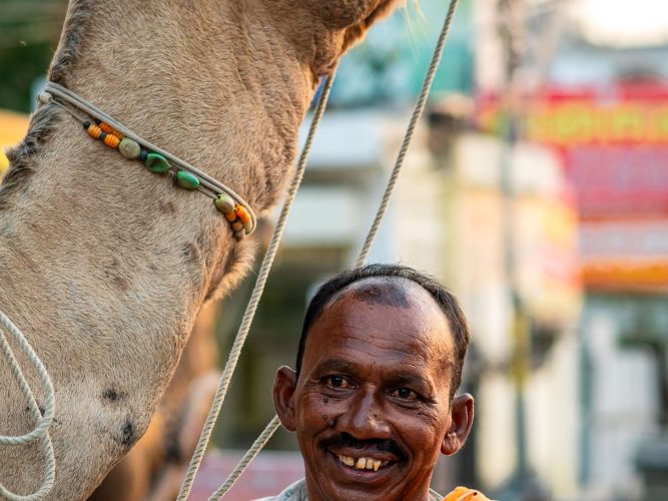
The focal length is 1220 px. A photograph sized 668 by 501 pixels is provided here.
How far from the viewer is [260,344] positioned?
16.9 m

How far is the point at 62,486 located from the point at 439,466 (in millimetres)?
8194

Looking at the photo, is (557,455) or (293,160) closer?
(293,160)

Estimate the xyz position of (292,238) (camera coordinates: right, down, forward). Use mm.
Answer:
(-401, -112, 11943)

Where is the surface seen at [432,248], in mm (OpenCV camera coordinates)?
(937, -14, 11685)

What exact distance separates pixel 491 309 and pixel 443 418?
10.4 meters

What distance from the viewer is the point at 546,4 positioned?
11.9 m

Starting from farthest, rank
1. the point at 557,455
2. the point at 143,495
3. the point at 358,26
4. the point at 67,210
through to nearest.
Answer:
the point at 557,455, the point at 143,495, the point at 358,26, the point at 67,210

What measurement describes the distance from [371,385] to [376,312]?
0.42 ft

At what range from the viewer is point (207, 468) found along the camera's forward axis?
23.7 feet

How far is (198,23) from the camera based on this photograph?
6.61 feet

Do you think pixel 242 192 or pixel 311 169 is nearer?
pixel 242 192

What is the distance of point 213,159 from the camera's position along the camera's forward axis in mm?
1994

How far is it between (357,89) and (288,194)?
9.51 meters

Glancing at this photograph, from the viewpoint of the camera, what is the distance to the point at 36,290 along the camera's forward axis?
6.07ft

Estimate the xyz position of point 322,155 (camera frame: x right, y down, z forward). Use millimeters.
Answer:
(-103, -886, 11461)

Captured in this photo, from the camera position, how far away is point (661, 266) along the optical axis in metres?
18.5

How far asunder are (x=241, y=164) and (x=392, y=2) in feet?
1.67

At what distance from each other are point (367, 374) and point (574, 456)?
642 inches

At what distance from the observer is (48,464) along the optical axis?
1788 mm

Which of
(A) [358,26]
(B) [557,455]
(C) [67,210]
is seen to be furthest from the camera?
(B) [557,455]

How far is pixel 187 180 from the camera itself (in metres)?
1.94

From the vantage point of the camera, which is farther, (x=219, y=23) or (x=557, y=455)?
(x=557, y=455)
